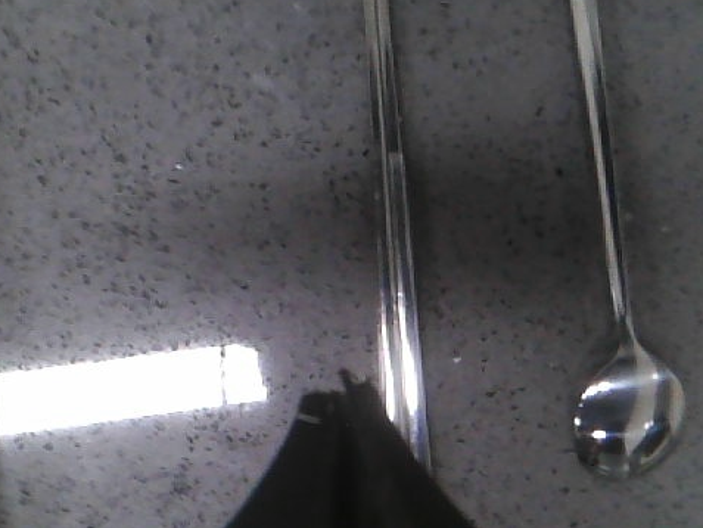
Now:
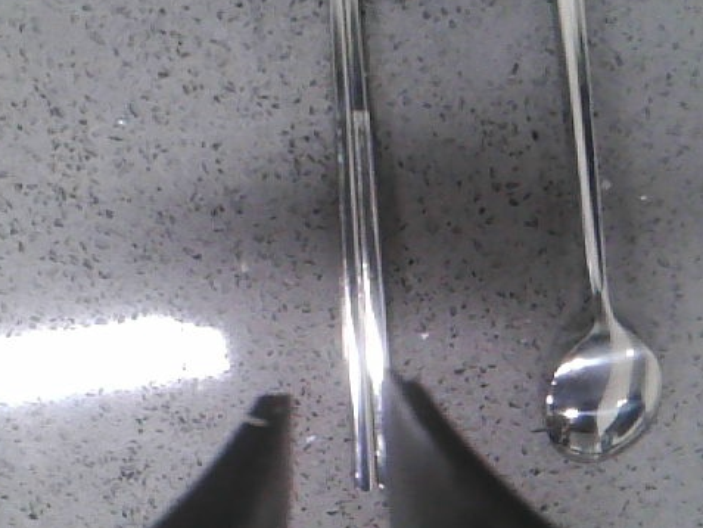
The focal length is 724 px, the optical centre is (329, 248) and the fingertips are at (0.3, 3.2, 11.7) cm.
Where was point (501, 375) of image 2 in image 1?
[531, 397]
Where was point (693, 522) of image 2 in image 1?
out of view
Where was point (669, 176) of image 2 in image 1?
[689, 208]
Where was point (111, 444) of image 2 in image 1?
[164, 461]
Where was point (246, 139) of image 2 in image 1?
[291, 180]
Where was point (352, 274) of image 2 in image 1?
[388, 302]
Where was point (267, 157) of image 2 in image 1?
[310, 195]
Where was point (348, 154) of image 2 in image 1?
[384, 191]
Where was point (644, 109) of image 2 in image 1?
[663, 146]
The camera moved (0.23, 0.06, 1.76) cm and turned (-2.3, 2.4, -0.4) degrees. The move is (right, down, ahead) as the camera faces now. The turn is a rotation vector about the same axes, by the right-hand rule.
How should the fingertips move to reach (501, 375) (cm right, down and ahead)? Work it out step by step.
Match in image 1: (531, 397)
Lens distortion: small
Corrected for the turn = (531, 397) rotated by (2.3, -2.4, 0.4) degrees = (496, 367)
Shift in y = 367 - 375 = -8 px, too small to triangulate
Depth by eye ≈ 22.7 cm
Right of the camera = (x - centre x) * depth / focal length = (501 - 329) * 22.7 / 724 = 5.4 cm
Down from the camera = (y - centre y) * depth / focal length = (375 - 248) * 22.7 / 724 = 4.0 cm
Offset = (right, down, depth) - fingertips = (5.4, 4.0, 22.7) - (0.3, 3.2, 11.7) = (5.1, 0.8, 11.0) cm
Would the fingertips close on that exact spot? no
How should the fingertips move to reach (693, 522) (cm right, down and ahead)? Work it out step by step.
Match in image 1: out of view, so can't triangulate
Depth by eye ≈ 23.8 cm
Right of the camera ≈ 11.8 cm
Down from the camera ≈ 8.9 cm
Offset = (right, down, depth) - fingertips = (11.8, 8.9, 23.8) - (0.3, 3.2, 11.7) = (11.5, 5.7, 12.1) cm
Would the fingertips close on that exact spot? no
